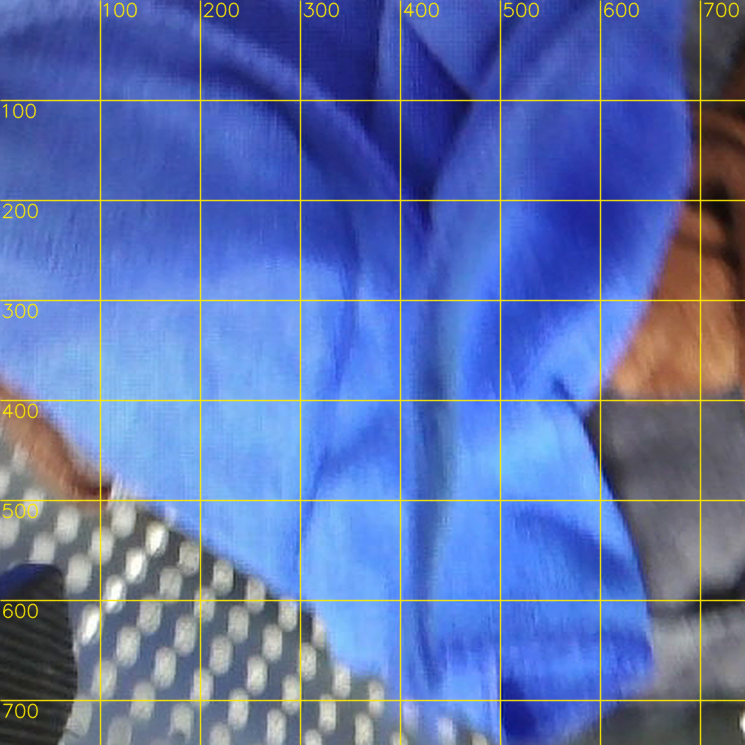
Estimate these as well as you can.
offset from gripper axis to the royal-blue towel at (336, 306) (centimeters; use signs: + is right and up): (-1.6, 2.5)
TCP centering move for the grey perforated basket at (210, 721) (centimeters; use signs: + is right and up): (-4.9, -7.7)
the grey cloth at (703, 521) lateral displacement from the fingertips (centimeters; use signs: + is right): 6.3
